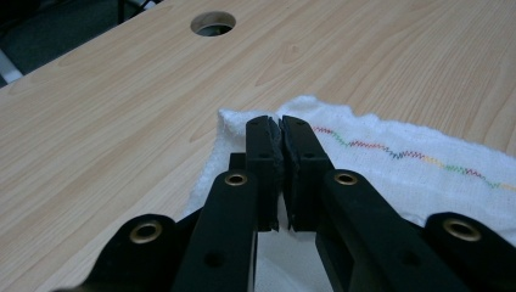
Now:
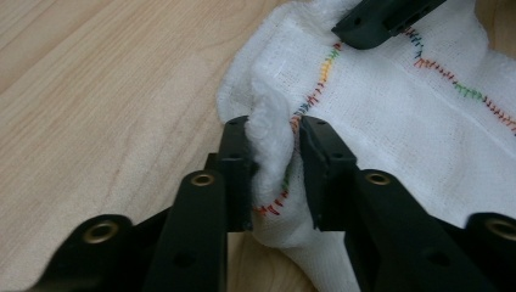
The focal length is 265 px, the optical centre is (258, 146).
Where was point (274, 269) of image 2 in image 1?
out of view
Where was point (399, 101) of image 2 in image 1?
hidden
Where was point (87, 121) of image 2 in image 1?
hidden
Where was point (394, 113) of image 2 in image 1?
hidden
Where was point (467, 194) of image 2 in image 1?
out of view
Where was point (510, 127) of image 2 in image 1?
out of view
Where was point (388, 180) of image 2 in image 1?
on the gripper
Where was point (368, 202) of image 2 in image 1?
on the gripper
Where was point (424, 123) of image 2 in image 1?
hidden
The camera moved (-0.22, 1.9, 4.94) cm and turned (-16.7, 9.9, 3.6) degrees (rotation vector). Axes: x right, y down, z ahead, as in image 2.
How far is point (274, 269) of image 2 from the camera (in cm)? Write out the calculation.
Same point in image 1: out of view, so can't triangulate
Estimated depth ≈ 10.0 cm
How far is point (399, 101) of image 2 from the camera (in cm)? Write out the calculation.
Same point in image 1: hidden, so can't triangulate
Estimated depth ≈ 11.1 cm
